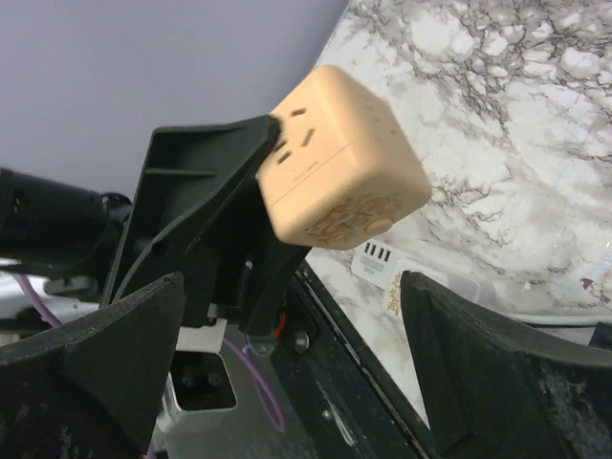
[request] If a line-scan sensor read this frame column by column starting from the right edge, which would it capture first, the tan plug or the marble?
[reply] the marble
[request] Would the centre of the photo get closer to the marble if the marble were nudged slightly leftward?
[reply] yes
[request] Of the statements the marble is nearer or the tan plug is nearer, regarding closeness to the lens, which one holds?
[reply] the tan plug is nearer
